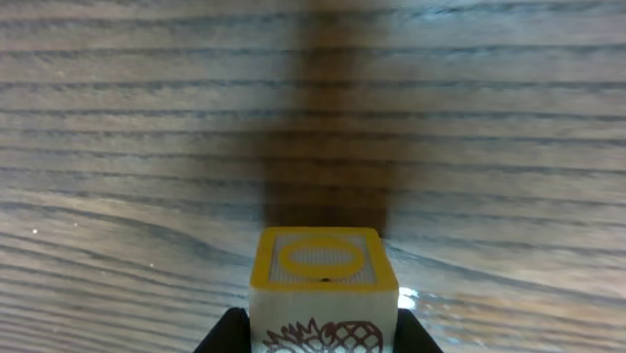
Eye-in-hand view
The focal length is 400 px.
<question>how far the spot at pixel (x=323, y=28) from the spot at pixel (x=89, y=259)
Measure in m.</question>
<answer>It's about 0.100 m.</answer>
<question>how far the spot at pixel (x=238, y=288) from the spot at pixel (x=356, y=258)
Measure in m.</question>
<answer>It's about 0.050 m.</answer>
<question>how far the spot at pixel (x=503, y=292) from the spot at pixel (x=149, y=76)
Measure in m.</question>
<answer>It's about 0.117 m.</answer>
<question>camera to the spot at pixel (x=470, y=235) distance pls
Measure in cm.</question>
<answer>The depth is 11.1 cm.</answer>
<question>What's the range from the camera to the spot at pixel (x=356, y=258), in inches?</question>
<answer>Roughly 3.6 in.</answer>
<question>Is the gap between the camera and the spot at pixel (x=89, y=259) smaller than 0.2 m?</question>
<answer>yes</answer>
